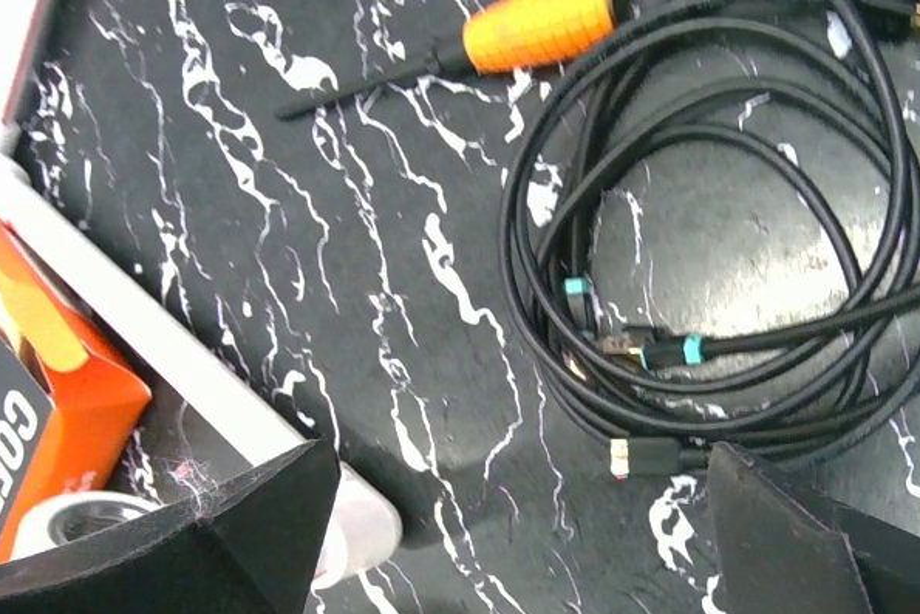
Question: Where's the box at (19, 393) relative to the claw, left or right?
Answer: left

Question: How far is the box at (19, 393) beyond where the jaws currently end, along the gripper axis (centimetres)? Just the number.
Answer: 13.9

